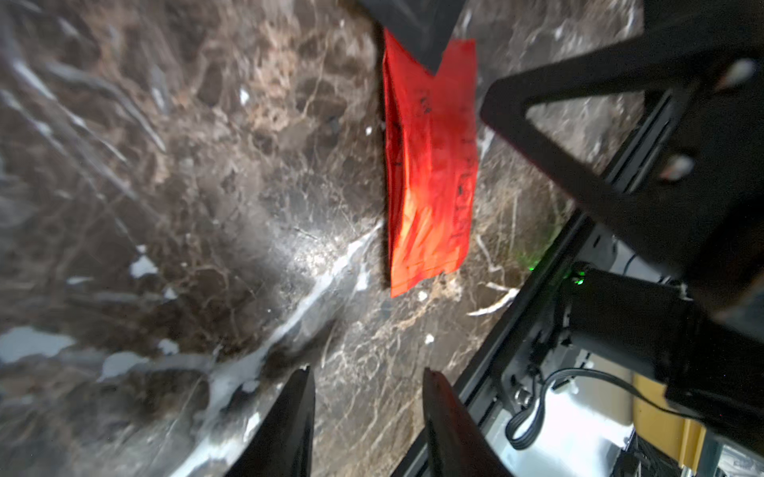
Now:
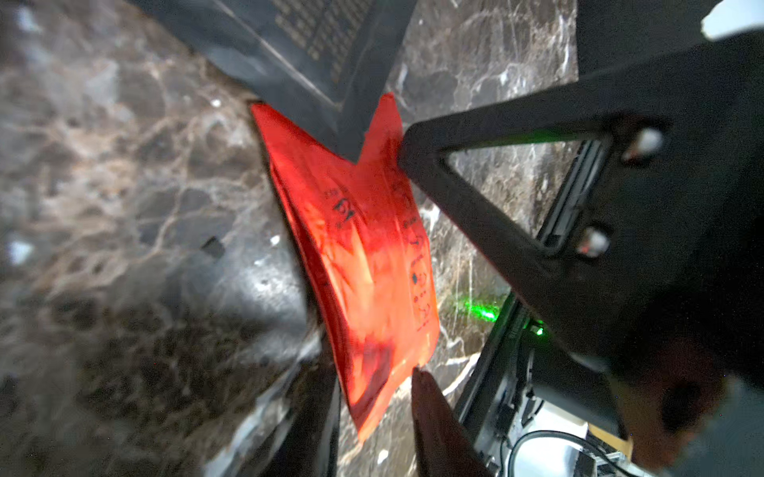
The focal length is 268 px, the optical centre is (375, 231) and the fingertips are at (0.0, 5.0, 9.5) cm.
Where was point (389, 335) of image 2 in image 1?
[432, 222]
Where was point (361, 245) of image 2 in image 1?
[429, 137]
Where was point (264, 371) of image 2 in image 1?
[354, 226]
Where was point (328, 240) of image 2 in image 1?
[410, 122]
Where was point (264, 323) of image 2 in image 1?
[357, 190]
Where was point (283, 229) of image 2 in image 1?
[375, 123]
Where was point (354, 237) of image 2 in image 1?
[426, 128]
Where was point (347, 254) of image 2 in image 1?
[419, 139]
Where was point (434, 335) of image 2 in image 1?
[464, 252]
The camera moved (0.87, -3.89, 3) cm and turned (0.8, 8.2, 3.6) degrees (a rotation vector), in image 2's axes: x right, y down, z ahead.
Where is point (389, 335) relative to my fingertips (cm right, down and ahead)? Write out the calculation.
In image 1: (432, 222)
Lens distortion: small
With the camera's turn undone = (432, 222) rotated by (-0.8, -8.2, -3.6) degrees = (392, 224)
Parallax in y = 224 - 335 = -111 px
Pixels from centre = 224 - 231 = -7 px
Depth = (focal length * move down - pixels from centre * move ahead) / parallax = (268 * (-3.89) - (-7) * 3) / (-111) = (-1042.52 - (-21)) / (-111) = -1021.52 / (-111) = 9.2 cm
Right of the camera ~ 0.5 cm
Down from the camera ~ 3.3 cm
From the fingertips = (right, down, depth) - fingertips = (0.5, 3.3, 9.2) - (0.0, 5.0, 9.5) = (0.5, -1.7, -0.3) cm
Between the fingers? maybe
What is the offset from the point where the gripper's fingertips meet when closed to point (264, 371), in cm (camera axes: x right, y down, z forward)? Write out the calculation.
In image 1: (354, 226)
Lens distortion: small
With the camera's turn undone = (354, 226) rotated by (-0.8, -8.2, -3.6) degrees = (315, 232)
Parallax in y = 232 - 371 = -139 px
Pixels from centre = 232 - 231 = 1 px
Depth = (focal length * move down - pixels from centre * move ahead) / parallax = (268 * (-3.89) - 1 * 3) / (-139) = (-1042.52 - 3) / (-139) = -1045.52 / (-139) = 7.5 cm
Right of the camera ~ -3.1 cm
Down from the camera ~ 3.7 cm
From the fingertips = (right, down, depth) - fingertips = (-3.1, 3.7, 7.5) - (0.0, 5.0, 9.5) = (-3.1, -1.3, -2.0) cm
Between the fingers? no
